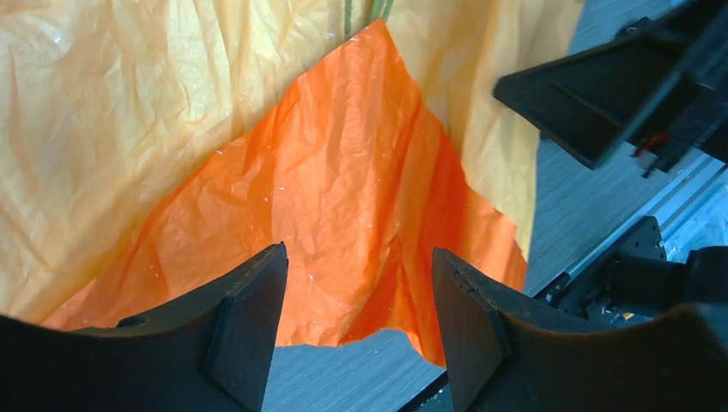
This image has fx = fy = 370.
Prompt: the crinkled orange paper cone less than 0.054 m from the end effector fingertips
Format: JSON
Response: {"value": false}

